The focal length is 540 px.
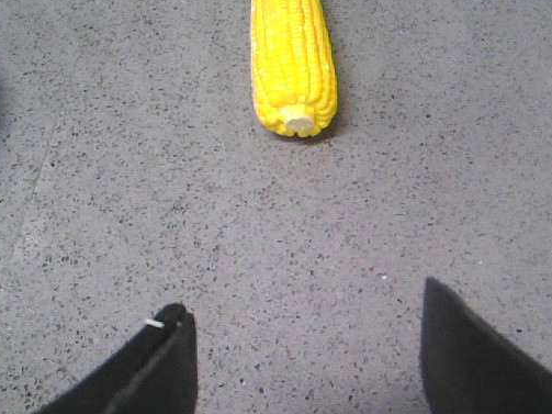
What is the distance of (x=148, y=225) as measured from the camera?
0.308 metres

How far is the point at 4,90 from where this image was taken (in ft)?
1.196

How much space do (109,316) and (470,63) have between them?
0.284m

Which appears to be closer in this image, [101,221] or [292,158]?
[101,221]

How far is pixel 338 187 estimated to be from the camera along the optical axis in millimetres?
319

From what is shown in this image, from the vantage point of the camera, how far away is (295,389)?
25.9 centimetres

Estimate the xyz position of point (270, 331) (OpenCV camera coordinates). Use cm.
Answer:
(-0.3, 6.2, 27.4)

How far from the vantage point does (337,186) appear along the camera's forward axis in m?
0.320

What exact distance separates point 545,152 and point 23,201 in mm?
313

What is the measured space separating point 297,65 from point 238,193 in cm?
8.2

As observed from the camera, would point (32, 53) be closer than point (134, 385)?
No

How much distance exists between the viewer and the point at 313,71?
0.309 meters

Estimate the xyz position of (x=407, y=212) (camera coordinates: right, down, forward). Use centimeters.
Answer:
(7.6, 0.3, 30.8)

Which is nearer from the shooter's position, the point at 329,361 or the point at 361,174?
the point at 329,361

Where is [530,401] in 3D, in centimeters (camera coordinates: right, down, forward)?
(3.5, 2.6, 7.4)

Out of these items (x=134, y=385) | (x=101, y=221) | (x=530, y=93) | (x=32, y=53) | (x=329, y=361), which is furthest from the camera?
(x=32, y=53)

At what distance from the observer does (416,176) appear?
32.2 cm

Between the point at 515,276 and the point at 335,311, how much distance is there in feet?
0.324

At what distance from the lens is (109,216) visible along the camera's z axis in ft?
1.024

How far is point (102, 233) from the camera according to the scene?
30.6 cm

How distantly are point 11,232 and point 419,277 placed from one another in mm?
225

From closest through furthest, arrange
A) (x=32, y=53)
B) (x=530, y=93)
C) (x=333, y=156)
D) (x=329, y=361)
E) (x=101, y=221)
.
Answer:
(x=329, y=361)
(x=101, y=221)
(x=333, y=156)
(x=530, y=93)
(x=32, y=53)
